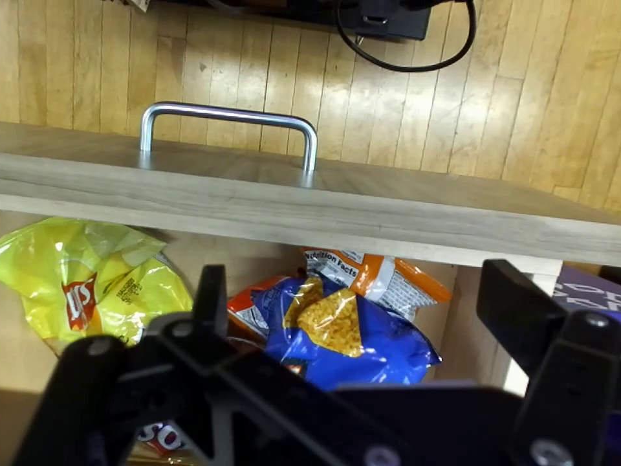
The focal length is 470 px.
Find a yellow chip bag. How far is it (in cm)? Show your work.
Pixel: (105, 285)
Endpoints: (23, 313), (161, 240)
Size in pixels = sqrt((161 - 23)**2 + (313 - 240)**2) = 156 px
Actual size ~ 10.5 cm
Distance = focal length * actual size / size in pixels = 470 * 10.5 / 156 = 31.6 cm
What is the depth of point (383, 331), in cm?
27.2
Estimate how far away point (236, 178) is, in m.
0.227
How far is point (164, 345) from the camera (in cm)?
10.8
